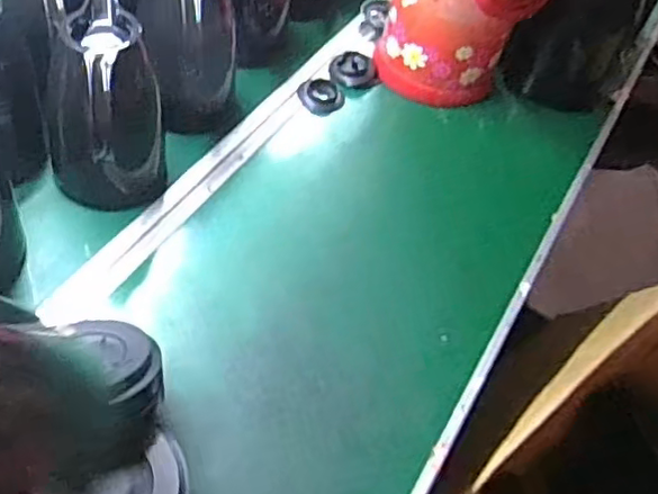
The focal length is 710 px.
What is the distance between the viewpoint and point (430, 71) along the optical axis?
91.0 cm

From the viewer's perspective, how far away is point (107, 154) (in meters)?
0.623

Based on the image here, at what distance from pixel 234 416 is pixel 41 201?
0.330 metres

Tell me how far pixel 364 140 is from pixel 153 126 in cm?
29.9

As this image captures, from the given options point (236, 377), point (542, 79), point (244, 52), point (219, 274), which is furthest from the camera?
point (542, 79)

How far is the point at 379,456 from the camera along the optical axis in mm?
640

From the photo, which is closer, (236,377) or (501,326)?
(236,377)

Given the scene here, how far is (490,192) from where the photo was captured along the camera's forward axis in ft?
2.989

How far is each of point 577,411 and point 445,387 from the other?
0.473 m

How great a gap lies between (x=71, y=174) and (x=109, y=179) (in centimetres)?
4.9

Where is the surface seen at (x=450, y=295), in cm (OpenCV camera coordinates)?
(11.8, 4.6, 75.8)

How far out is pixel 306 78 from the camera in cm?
91.8

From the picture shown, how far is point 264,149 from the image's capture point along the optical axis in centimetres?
83.2

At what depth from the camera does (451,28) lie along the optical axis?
848mm

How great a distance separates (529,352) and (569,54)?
0.488 metres

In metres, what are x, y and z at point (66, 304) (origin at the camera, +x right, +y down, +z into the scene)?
(-0.258, 0.057, 0.672)

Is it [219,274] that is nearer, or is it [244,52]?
[219,274]

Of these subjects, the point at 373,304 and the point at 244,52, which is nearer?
the point at 373,304

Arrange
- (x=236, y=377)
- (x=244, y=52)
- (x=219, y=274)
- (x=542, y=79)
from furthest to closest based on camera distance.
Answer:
(x=542, y=79) → (x=244, y=52) → (x=219, y=274) → (x=236, y=377)

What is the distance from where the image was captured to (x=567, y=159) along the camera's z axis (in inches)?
37.73

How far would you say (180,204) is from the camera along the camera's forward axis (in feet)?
2.494

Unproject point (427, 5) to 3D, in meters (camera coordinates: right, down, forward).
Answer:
(0.114, -0.286, 0.837)

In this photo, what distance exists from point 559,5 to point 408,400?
0.551m
